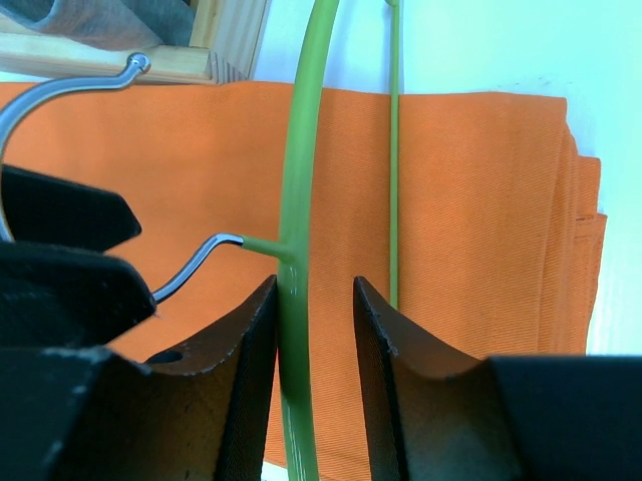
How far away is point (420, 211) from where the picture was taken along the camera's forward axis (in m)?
0.21

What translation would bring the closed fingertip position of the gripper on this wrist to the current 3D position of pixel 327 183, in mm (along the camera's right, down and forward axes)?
(6, -51, 81)

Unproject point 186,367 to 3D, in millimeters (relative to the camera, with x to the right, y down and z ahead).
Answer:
(-23, 22, 67)

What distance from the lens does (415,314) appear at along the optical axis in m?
0.21

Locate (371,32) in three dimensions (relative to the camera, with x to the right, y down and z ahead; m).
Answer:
(0.032, -0.134, 0.252)

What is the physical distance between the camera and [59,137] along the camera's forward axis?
1.013 feet

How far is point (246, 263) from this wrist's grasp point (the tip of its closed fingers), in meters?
0.11

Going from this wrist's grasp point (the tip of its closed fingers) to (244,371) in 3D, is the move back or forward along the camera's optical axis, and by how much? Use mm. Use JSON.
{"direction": "back", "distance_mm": 70}

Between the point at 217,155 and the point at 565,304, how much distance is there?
219 millimetres

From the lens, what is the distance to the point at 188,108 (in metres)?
0.26

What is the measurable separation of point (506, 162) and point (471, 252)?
1.89 inches

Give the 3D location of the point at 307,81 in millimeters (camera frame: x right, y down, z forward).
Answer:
(-5, -55, 136)

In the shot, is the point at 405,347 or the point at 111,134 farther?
the point at 111,134

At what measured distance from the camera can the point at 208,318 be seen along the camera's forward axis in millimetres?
260

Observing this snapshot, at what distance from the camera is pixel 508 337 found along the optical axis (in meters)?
0.20

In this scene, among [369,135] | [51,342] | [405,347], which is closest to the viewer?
[51,342]

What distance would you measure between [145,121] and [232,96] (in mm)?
72

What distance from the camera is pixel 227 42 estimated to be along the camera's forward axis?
0.806 ft

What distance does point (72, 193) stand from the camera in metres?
0.09

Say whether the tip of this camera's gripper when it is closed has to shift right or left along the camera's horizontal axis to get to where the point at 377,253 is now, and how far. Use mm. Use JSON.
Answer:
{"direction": "right", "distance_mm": 34}

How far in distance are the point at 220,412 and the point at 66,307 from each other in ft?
0.10

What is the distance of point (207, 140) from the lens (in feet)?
0.86

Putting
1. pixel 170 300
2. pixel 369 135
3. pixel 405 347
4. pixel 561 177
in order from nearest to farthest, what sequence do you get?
pixel 405 347 → pixel 561 177 → pixel 369 135 → pixel 170 300

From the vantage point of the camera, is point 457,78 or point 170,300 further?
point 170,300

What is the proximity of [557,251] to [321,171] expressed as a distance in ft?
0.43

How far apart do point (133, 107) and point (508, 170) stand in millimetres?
251

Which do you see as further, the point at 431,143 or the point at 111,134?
the point at 111,134
